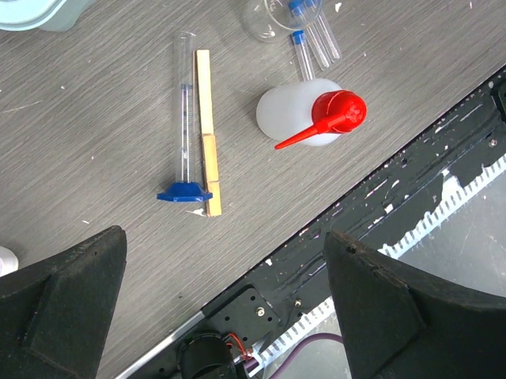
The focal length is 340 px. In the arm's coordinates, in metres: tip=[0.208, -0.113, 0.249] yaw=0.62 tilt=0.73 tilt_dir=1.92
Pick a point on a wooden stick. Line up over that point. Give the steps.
Wooden stick: pixel (203, 53)
Going straight down, the gripper lands at: (178, 174)
Gap right in the picture ≈ 0.028 m
Gap up in the picture ≈ 0.124 m
Picture right, in the arm's axes = (cos(yaw), sin(yaw)) = (cos(0.62), sin(0.62)) = (0.814, 0.581)
Picture up, in the arm's axes = (-sin(yaw), cos(yaw)) = (-0.581, 0.814)
Move = gap right × picture right + gap up × picture up = 0.028 × (0.814, 0.581) + 0.124 × (-0.581, 0.814) = (-0.049, 0.117) m
Goal = tip + move = (0.208, -0.113) + (-0.049, 0.117) = (0.159, 0.004) m
Length of the move = √((-0.049)² + 0.117²) = 0.127 m
Lined up already (within 0.02 m)? 0.127 ≥ 0.02, so no
